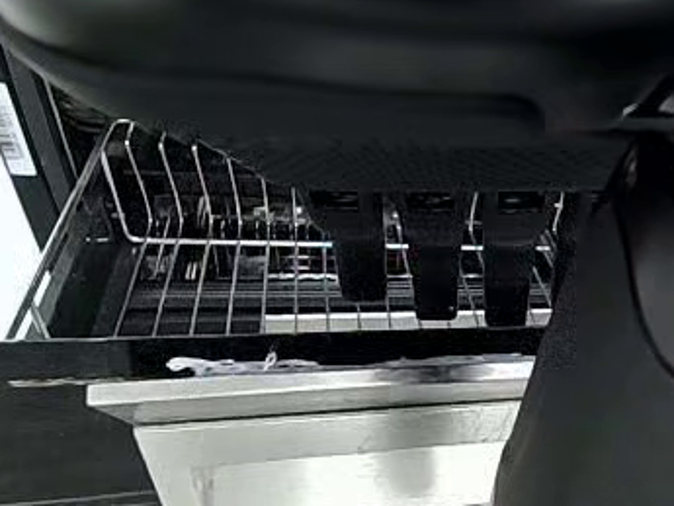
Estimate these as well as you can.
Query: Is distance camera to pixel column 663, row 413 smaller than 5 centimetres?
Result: no
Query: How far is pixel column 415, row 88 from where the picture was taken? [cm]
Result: Pixel column 415, row 88 is at a depth of 6.4 centimetres.
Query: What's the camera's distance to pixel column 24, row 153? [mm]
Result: From where the picture was taken, pixel column 24, row 153 is about 500 millimetres away.
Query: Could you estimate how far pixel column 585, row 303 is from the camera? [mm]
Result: The z-distance from the camera to pixel column 585, row 303 is 69 millimetres.
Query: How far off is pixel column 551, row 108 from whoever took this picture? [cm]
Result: The z-distance from the camera to pixel column 551, row 108 is 6.3 centimetres.
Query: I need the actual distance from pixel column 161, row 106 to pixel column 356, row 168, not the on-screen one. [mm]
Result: Pixel column 356, row 168 lies at a distance from pixel column 161, row 106 of about 24 millimetres.
